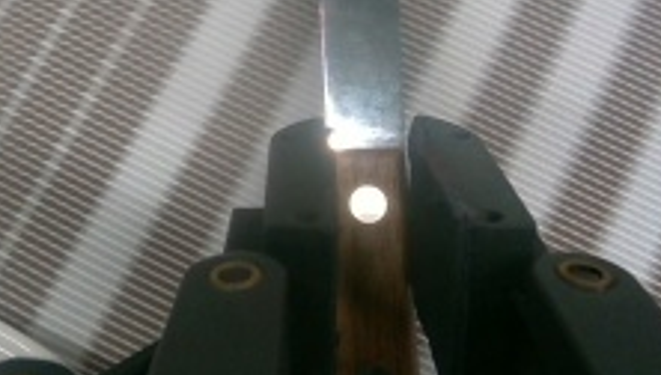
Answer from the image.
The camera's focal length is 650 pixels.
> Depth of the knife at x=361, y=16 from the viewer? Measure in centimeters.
Approximately 9 cm
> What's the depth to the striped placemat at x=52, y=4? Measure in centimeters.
Approximately 13 cm
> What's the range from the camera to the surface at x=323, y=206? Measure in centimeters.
Approximately 8 cm
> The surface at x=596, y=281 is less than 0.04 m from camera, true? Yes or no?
No
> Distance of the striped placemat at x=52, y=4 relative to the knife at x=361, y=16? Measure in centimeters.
Approximately 7 cm
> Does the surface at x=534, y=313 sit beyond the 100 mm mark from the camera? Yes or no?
No
